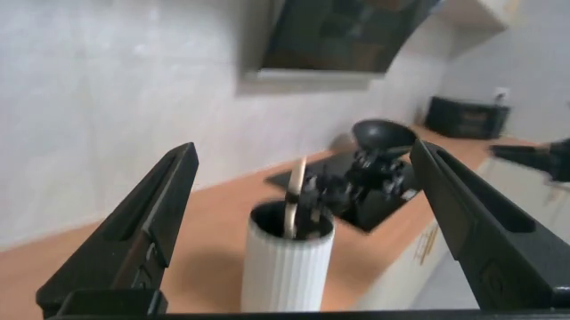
The distance between the lens and point column 134, row 107 is 717 mm.
Relative to the camera, point column 459, row 51 is deeper than point column 110, row 196 by 1287 mm.
From the viewpoint of this photo, point column 323, row 60 is 991 mm away.
Checking point column 448, row 78 against point column 131, row 89, the farther from the camera turns out to be point column 448, row 78.
The direct distance between point column 110, row 196 and point column 459, row 51 works out to 2326 mm.
The range from the camera to point column 198, row 27 is 766 mm.
